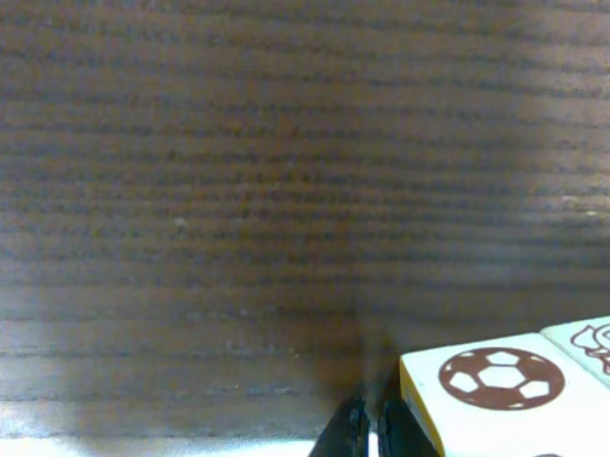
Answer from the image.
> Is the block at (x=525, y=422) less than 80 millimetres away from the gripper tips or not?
Yes
